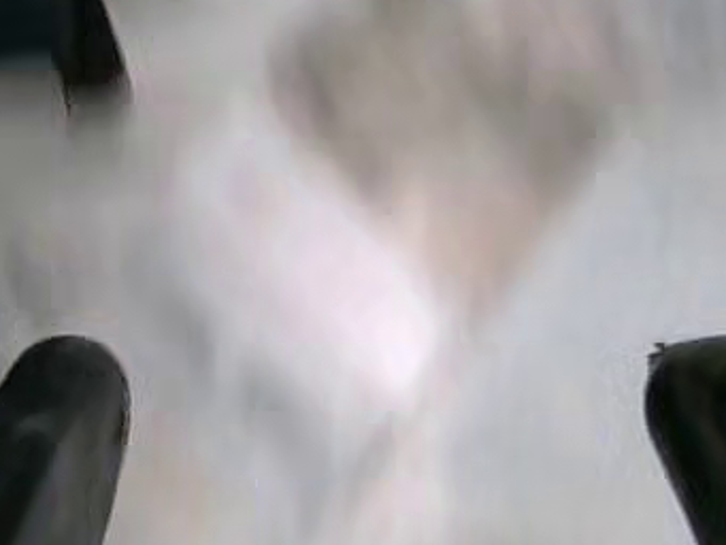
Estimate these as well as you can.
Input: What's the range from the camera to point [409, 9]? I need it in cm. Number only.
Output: 87.5
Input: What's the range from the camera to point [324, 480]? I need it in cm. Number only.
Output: 69.5
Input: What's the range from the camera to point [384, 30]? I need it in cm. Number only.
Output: 86.6
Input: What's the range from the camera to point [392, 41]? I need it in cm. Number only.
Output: 86.2
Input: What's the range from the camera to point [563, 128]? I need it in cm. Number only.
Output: 84.7
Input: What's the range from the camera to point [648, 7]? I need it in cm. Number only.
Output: 89.6
